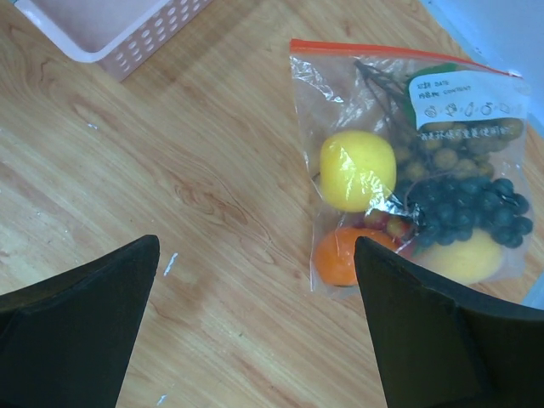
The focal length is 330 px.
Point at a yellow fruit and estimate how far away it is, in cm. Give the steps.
Pixel: (358, 163)
Opposite edges: (358, 131), (358, 211)
Span in the image = 211 − 131 = 80 px
Actual span ≈ 7.5 cm
Depth = focal length × actual span ÷ span in the image = 330 × 7.5 ÷ 80 = 30.9 cm
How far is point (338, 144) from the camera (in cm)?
30.7
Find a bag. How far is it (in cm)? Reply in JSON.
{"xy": [414, 133], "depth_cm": 30.9}
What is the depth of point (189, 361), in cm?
34.8
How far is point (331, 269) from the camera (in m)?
0.308
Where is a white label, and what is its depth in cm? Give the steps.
Pixel: (460, 95)
Opposite edges: (411, 102), (529, 91)
Span in the image = √((529 − 411)² + (102 − 91)²) = 119 px
Actual span ≈ 11.8 cm
Depth = focal length × actual span ÷ span in the image = 330 × 11.8 ÷ 119 = 32.7 cm
